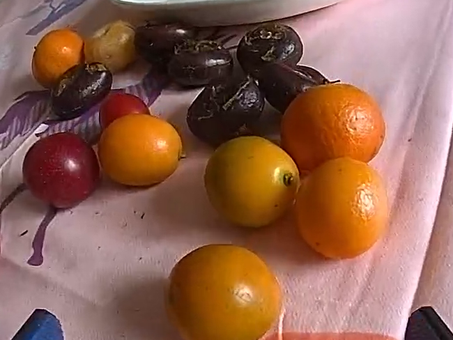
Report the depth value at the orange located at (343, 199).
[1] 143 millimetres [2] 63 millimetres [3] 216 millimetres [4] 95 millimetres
1
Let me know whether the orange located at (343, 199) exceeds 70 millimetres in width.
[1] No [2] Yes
1
